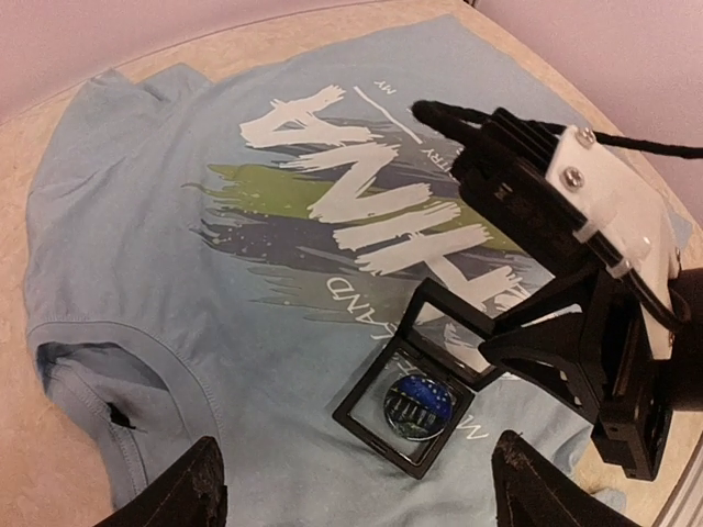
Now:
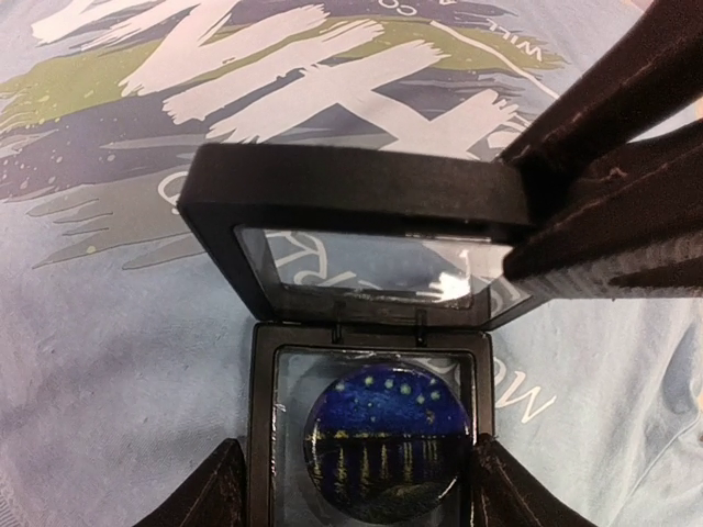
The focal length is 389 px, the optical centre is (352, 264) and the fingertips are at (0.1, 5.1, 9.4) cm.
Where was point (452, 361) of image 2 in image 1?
[454, 395]
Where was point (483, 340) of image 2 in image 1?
[470, 394]
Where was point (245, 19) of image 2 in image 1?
[384, 184]
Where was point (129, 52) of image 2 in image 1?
[312, 184]
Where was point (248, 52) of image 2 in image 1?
[383, 211]
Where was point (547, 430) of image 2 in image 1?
[478, 448]
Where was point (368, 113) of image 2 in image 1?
[438, 270]
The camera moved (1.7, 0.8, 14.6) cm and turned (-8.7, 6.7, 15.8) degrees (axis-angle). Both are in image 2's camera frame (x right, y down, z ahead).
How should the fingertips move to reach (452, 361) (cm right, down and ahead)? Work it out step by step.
In image 1: (454, 395)
Lens distortion: too large to triangulate
Estimated depth ≈ 10.7 cm
Right of the camera ≈ 2.9 cm
Down from the camera ≈ 2.8 cm
From the fingertips = (right, down, depth) - fingertips = (2.9, 2.8, 10.7) - (0.1, 5.1, 9.4) = (2.8, -2.3, 1.3) cm
Would closing now pinch that exact spot? no
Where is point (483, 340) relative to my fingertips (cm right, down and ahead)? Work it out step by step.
In image 1: (470, 394)
Lens distortion: too large to triangulate
Estimated depth ≈ 10.8 cm
Right of the camera ≈ 3.8 cm
Down from the camera ≈ 2.3 cm
From the fingertips = (right, down, depth) - fingertips = (3.8, 2.3, 10.8) - (0.1, 5.1, 9.4) = (3.7, -2.8, 1.4) cm
Would closing now pinch that exact spot? no
